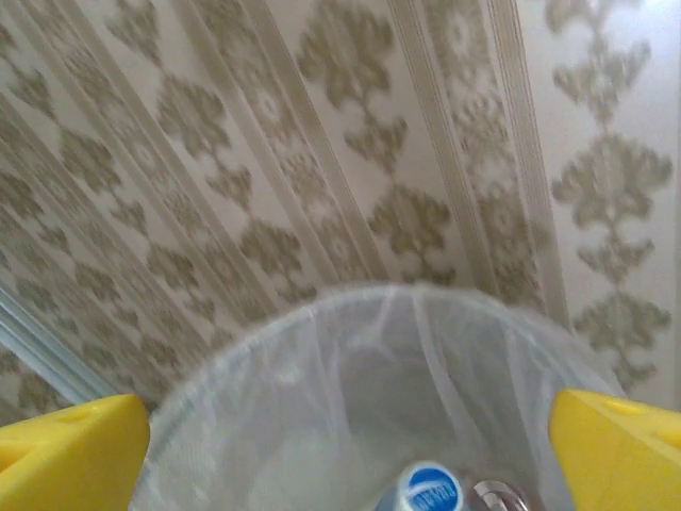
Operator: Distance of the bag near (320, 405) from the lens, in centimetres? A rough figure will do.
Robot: Around 34 centimetres
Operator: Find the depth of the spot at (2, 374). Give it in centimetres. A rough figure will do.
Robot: Around 62 centimetres
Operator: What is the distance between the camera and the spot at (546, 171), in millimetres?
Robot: Around 282 millimetres
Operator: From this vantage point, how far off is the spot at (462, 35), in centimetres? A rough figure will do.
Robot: Around 25 centimetres
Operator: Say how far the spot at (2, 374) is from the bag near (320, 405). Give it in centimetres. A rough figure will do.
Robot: Around 58 centimetres
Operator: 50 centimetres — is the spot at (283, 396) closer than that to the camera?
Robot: Yes
